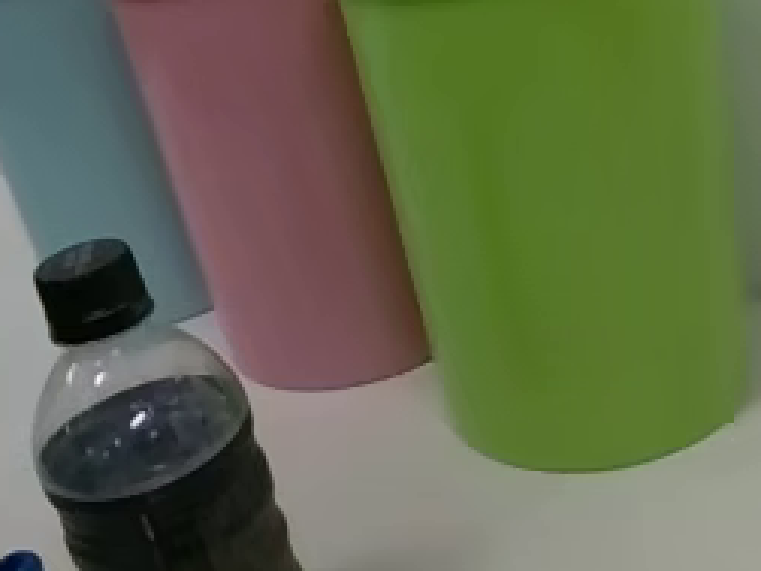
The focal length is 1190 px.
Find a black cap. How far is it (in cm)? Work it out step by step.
Location: (92, 291)
Edge pixels: (44, 307), (141, 274)
Size in the image = √((141 - 44)² + (307 - 274)²) = 102 px
Real size ≈ 3.0 cm
Depth = focal length · real size / size in the image = 1190 · 3.0 / 102 = 35.0 cm
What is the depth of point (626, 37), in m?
0.44
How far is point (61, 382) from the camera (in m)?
0.36
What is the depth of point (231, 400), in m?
0.38
